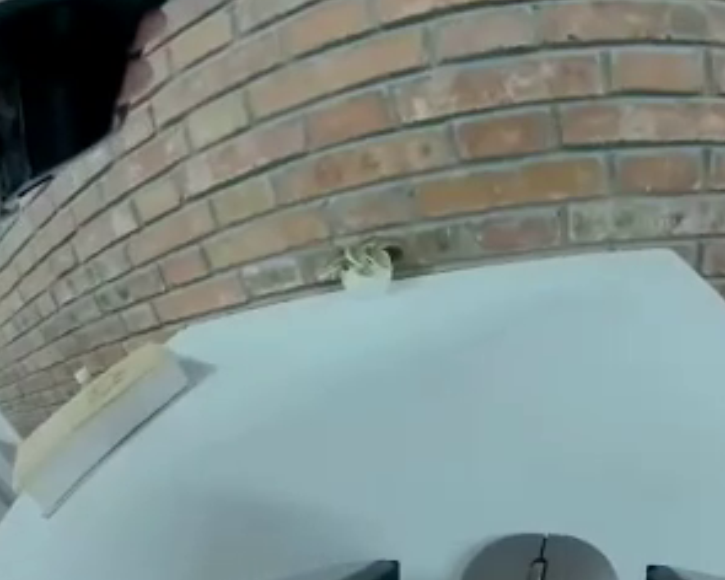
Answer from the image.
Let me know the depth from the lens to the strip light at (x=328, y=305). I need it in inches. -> No strip light in this image
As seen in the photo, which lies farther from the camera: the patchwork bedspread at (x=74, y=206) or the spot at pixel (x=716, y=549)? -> Can't see any patchwork bedspread
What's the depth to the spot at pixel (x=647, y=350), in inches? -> 8.3
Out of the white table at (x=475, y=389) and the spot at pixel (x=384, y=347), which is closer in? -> white table at (x=475, y=389)
